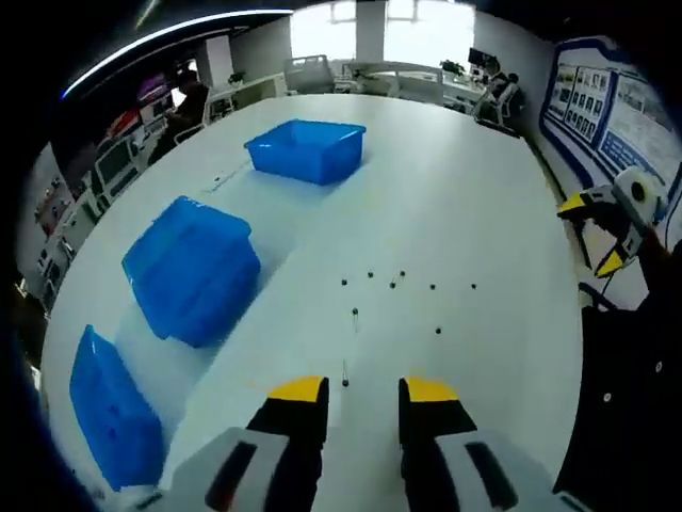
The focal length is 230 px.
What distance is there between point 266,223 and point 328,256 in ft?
0.319

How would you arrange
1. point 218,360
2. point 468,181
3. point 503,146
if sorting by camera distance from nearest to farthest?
point 218,360 < point 468,181 < point 503,146

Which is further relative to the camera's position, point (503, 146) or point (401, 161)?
point (503, 146)

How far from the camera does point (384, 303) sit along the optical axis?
0.192 meters

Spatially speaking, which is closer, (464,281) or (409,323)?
(409,323)

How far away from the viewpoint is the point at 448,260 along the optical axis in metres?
0.216

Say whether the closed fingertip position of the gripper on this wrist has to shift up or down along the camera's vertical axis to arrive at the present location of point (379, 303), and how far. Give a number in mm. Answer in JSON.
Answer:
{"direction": "up", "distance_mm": 27}

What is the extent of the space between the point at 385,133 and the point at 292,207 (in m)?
0.293

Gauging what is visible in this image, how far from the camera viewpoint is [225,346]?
16.9 cm

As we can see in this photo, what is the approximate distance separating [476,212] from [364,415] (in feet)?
0.887

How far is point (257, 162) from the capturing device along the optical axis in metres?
0.306

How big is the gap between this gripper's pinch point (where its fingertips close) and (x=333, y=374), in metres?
0.046

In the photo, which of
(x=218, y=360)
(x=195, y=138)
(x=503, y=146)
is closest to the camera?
(x=218, y=360)

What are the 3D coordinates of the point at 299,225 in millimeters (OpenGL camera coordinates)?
(-65, 58, -246)

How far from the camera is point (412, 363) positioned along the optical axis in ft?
0.535

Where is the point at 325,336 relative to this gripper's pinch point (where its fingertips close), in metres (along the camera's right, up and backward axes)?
(-0.023, 0.001, -0.052)

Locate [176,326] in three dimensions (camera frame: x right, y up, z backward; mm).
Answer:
(-144, -41, -132)

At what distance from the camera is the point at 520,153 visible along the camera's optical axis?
41.7 centimetres

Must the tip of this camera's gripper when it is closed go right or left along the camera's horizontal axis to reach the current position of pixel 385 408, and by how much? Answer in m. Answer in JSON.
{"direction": "right", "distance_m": 0.024}

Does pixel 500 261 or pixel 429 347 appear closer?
pixel 429 347

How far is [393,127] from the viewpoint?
43.2 cm

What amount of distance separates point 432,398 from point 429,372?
0.077m

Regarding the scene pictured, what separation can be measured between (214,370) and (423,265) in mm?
221

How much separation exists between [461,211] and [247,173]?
0.347 metres

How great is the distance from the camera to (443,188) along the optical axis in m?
0.289

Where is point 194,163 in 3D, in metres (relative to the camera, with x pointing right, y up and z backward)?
(-0.406, 0.281, -0.397)

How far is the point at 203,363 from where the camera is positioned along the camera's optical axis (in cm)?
15.8
